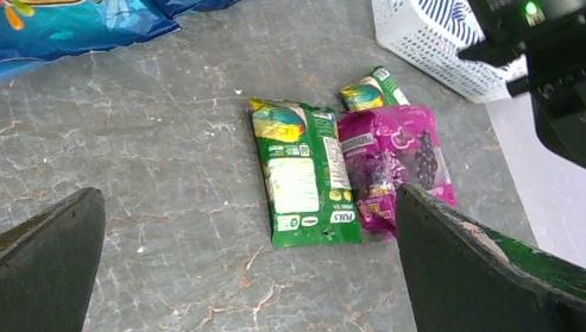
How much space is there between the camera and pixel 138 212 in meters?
0.436

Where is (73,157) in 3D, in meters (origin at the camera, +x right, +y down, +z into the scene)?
(-0.184, -0.007, 0.415)

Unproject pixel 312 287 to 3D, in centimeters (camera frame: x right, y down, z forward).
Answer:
(1.8, 12.3, 53.4)

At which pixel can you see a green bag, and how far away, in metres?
(301, 175), 0.554 metres

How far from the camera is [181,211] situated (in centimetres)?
46.5

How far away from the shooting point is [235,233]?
49.7 centimetres

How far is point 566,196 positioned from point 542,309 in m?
0.940

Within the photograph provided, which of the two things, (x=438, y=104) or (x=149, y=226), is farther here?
(x=438, y=104)

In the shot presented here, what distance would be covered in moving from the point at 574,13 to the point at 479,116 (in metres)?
0.771

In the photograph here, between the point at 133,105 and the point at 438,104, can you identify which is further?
the point at 438,104

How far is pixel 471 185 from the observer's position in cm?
84.2

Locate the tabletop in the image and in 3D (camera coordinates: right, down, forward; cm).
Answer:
[136, 205], at (-13.6, 3.4, 43.7)

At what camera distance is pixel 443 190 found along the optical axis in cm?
66.4

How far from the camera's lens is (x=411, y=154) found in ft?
2.018

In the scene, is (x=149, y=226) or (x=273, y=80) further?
(x=273, y=80)

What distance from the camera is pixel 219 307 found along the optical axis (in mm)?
452

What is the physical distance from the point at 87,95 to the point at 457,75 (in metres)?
0.634

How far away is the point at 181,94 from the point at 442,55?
473mm

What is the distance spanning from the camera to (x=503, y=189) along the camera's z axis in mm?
909
